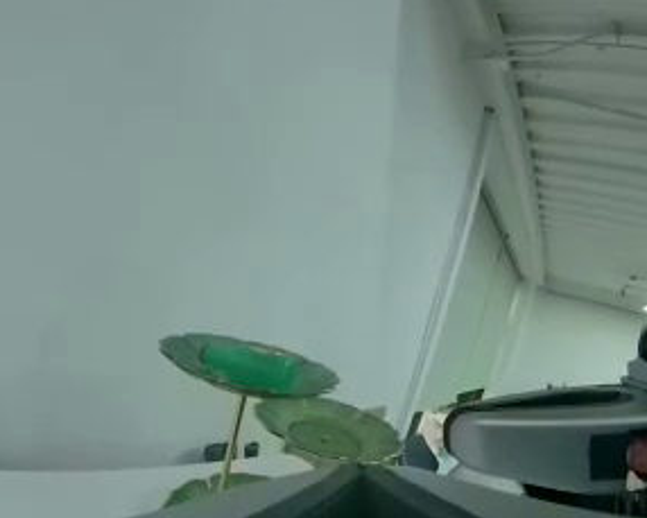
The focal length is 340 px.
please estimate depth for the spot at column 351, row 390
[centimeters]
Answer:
119.0 centimeters
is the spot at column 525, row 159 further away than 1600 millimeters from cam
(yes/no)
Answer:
yes
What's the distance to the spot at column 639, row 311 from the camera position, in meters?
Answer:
3.891 meters
